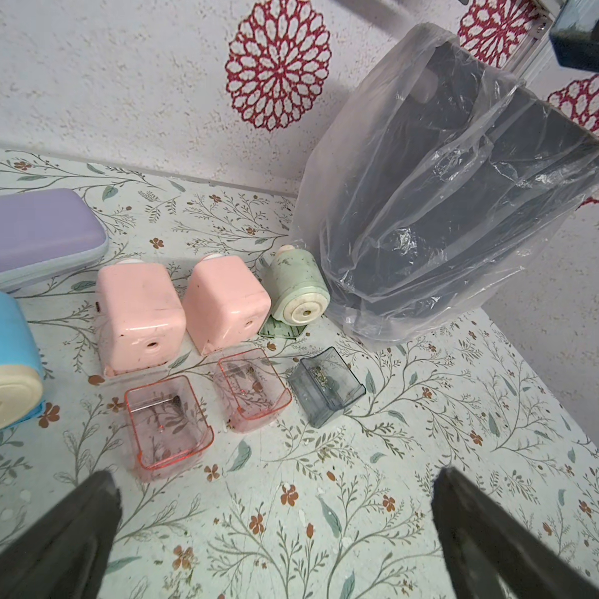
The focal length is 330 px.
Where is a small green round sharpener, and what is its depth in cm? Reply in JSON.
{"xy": [297, 290], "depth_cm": 32.4}
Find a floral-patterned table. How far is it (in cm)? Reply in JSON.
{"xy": [347, 493], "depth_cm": 29.7}
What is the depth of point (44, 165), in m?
0.396
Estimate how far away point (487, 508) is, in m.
0.076
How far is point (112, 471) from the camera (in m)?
0.236
